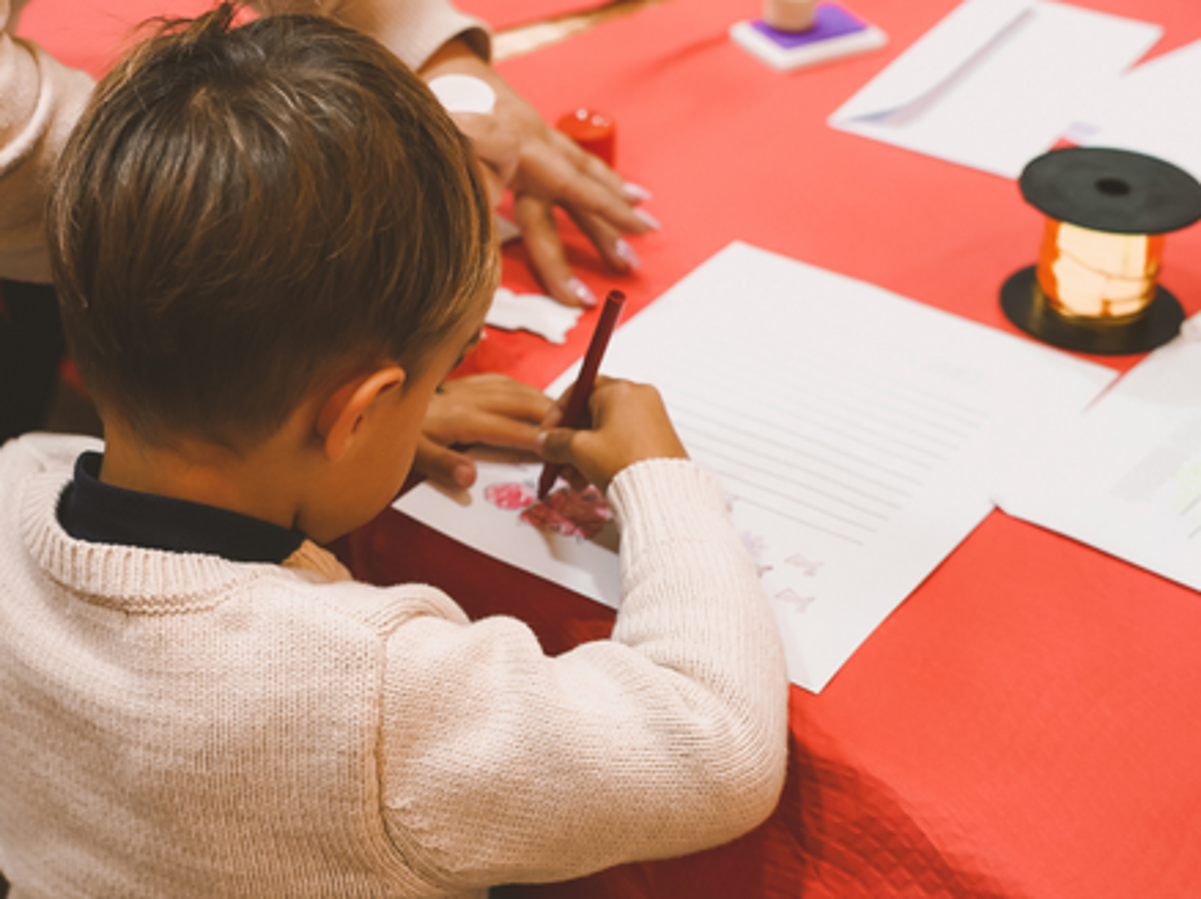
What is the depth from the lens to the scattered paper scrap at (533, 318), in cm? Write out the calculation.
Edges: (491, 302), (573, 326)
Physical span parallel to the image plane ≈ 6.4 cm
Span in pixels = √((573 − 491)² + (326 − 302)²) = 85 px
Focal length ≈ 1230 px
Distance = focal length × physical span ÷ span in pixels = 1230 × 6.4 ÷ 85 = 92.6 cm
